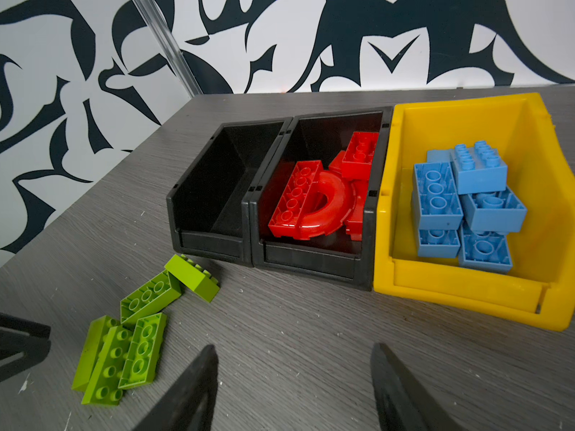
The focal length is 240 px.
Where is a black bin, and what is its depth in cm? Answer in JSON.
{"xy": [209, 242], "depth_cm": 28.0}
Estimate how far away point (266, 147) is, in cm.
36.2
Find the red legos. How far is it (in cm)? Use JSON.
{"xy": [313, 201], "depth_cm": 27.1}
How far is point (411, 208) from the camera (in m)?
0.251
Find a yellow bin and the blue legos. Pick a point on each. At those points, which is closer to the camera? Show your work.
Yellow bin: at (564, 223), depth ≈ 15.0 cm
Blue legos: at (495, 220), depth ≈ 18.5 cm
Comparison: 15.0 < 18.5
Closer to the camera: yellow bin
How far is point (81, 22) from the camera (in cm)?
54.7
